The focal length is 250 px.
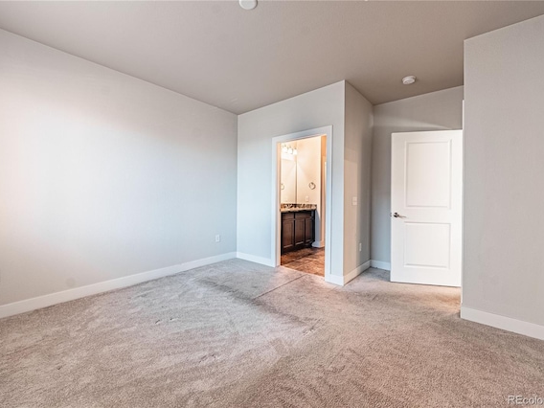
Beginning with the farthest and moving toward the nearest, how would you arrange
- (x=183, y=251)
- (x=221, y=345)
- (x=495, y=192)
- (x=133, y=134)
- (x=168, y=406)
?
(x=183, y=251)
(x=133, y=134)
(x=495, y=192)
(x=221, y=345)
(x=168, y=406)

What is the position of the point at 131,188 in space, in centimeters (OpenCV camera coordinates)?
(-181, -20, 315)

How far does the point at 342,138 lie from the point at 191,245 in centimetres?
271

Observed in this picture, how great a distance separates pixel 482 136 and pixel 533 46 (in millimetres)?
771

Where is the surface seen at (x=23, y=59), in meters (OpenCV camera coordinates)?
(-2.43, -1.41, 2.35)

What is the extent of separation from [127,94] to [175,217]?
173cm

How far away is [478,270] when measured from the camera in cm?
239

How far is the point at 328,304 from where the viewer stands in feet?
8.87

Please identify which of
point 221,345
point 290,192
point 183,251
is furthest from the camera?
point 290,192

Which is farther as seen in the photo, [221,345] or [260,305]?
[260,305]

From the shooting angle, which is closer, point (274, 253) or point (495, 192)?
point (495, 192)

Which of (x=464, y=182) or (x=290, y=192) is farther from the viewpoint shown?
(x=290, y=192)

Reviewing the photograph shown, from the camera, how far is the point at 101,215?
288 cm

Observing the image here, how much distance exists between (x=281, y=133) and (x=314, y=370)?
3205mm

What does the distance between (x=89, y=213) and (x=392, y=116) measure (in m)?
4.44

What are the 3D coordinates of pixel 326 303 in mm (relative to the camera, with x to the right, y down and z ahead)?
(579, 1072, 2728)

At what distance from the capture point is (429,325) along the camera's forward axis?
230 cm

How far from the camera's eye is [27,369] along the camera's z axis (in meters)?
1.60

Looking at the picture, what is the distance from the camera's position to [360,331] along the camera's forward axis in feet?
7.08

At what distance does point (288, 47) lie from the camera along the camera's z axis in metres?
2.54

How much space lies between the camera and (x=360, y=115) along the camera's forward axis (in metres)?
3.72

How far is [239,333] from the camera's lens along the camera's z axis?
2.08m

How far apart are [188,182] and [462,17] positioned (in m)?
3.55
